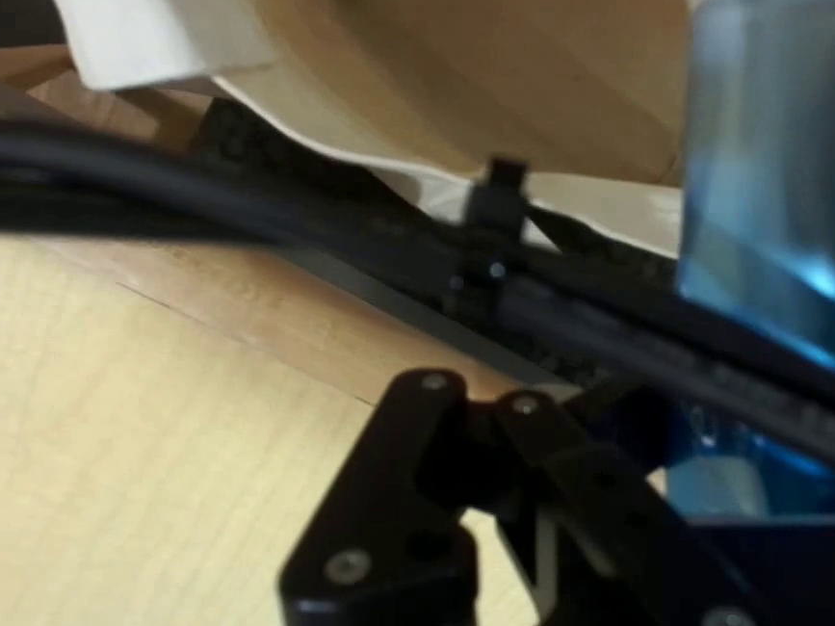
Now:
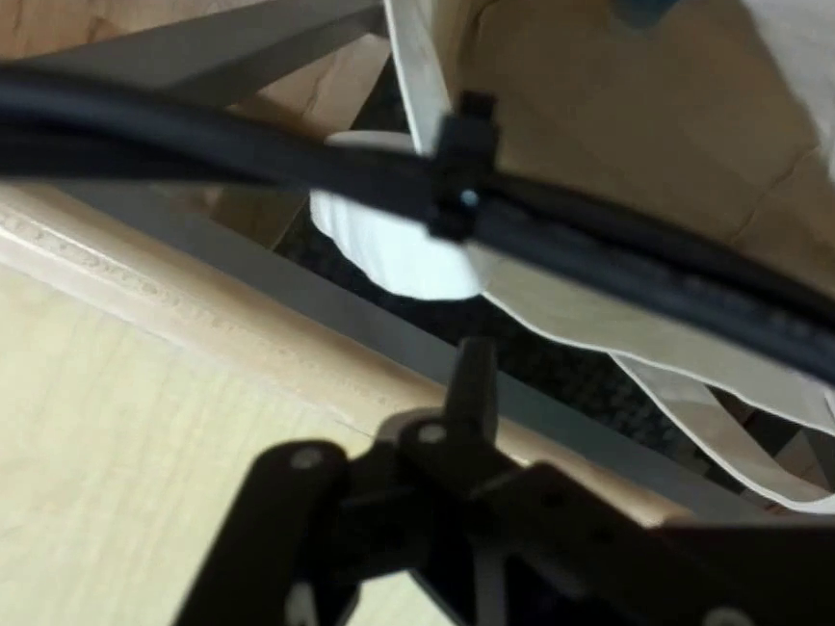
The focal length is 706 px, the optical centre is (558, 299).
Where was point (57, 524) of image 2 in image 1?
out of view
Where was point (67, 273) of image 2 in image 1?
out of view
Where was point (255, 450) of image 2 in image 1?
[17, 327]
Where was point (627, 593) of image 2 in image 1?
on the gripper
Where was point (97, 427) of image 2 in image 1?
out of view
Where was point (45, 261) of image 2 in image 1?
out of view
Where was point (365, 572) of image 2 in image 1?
on the gripper
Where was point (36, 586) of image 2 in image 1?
out of view
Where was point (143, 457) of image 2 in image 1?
out of view
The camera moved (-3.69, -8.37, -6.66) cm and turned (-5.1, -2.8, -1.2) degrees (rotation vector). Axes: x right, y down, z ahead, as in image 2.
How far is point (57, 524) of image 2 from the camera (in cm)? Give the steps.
In image 1: out of view, so can't triangulate
Depth ≈ 33.8 cm
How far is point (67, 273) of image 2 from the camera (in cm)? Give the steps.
In image 1: out of view, so can't triangulate
Depth ≈ 27.6 cm
